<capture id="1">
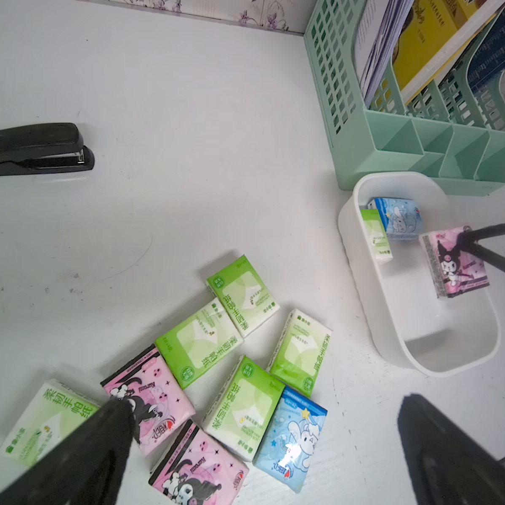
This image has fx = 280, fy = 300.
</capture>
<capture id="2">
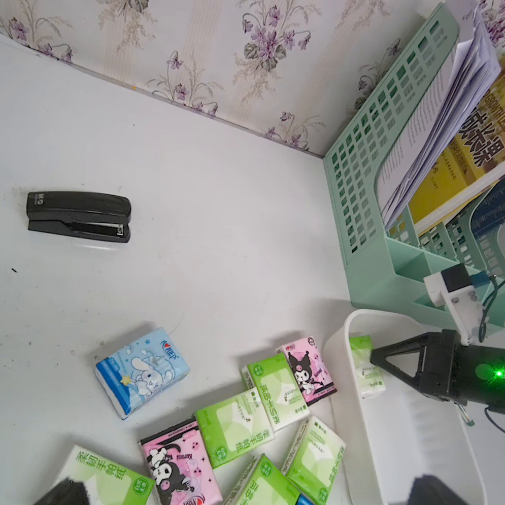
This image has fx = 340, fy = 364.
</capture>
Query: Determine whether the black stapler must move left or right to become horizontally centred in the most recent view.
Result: right
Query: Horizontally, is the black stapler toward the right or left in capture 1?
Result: left
